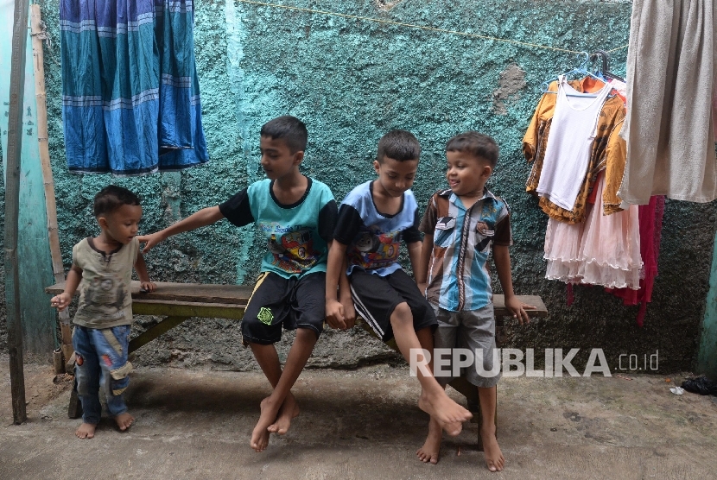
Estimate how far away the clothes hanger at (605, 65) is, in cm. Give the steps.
Opposite edges: (598, 49), (621, 81)
Physical size ≈ 22.2 cm
Size in the image = √((621 − 598)² + (81 − 49)²) = 39 px
Focal length ≈ 580 px
Depth = focal length × physical size ÷ size in the image = 580 × 22.2 ÷ 39 = 330.2 cm
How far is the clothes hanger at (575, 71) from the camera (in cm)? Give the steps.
Opposite edges: (540, 87), (603, 75)
Physical size ≈ 36.9 cm
Size in the image = √((603 − 540)² + (87 − 75)²) = 64 px
Depth = focal length × physical size ÷ size in the image = 580 × 36.9 ÷ 64 = 334.4 cm
